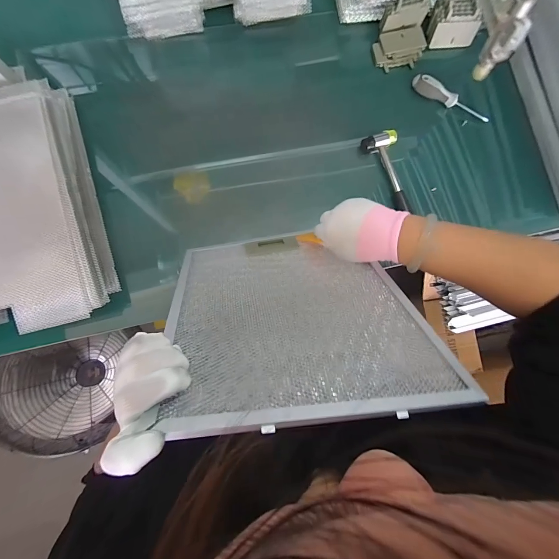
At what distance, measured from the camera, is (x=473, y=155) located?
687mm

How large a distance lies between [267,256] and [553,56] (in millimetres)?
579

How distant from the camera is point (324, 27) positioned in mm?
589

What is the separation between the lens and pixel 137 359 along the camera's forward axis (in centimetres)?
21.9

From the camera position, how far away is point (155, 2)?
424 mm

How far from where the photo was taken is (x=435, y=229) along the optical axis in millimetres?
346

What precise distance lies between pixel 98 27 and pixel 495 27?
90.5 centimetres

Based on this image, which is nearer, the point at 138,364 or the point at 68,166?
the point at 138,364

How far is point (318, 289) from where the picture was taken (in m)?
0.380

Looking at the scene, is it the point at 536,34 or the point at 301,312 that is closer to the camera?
the point at 301,312

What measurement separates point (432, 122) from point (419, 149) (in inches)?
3.44

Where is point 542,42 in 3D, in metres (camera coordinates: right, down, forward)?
(0.446, -0.402, 0.492)

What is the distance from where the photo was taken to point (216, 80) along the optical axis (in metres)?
0.624

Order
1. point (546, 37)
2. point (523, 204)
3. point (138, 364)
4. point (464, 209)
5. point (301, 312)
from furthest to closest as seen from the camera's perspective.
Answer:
point (464, 209) → point (523, 204) → point (546, 37) → point (301, 312) → point (138, 364)

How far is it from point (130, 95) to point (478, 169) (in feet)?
3.155

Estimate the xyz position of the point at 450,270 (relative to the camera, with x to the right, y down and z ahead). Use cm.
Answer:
(20.9, -1.0, 35.5)

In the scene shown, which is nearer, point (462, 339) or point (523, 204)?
point (523, 204)

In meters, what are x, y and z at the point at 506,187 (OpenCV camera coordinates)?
(0.489, -0.199, 0.623)

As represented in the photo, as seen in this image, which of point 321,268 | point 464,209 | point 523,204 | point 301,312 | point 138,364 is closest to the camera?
point 138,364

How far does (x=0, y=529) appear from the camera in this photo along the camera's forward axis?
1223 millimetres

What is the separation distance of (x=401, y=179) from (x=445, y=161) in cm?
18.3

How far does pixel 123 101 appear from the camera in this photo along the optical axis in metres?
0.848

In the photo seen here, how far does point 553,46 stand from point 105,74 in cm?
98.6
